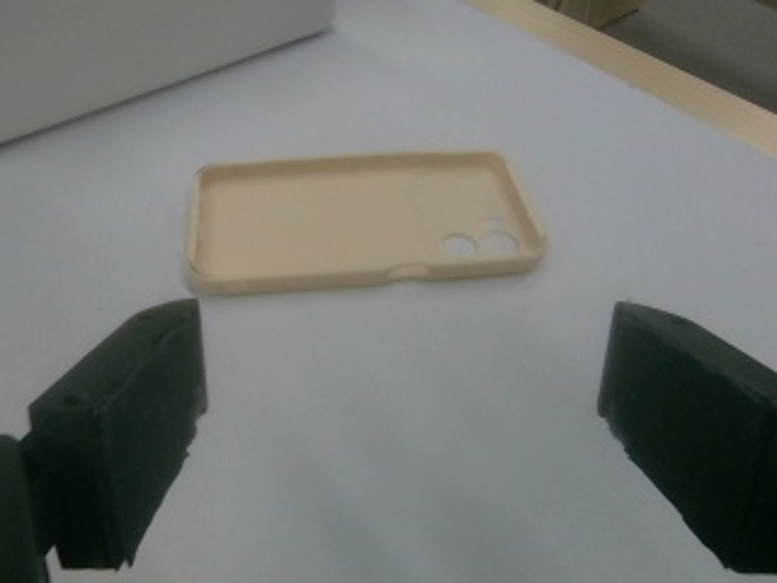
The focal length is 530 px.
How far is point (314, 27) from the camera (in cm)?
36.5
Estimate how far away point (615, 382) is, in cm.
9.3
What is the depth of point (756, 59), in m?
1.767
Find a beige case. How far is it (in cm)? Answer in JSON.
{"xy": [365, 224], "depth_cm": 26.3}
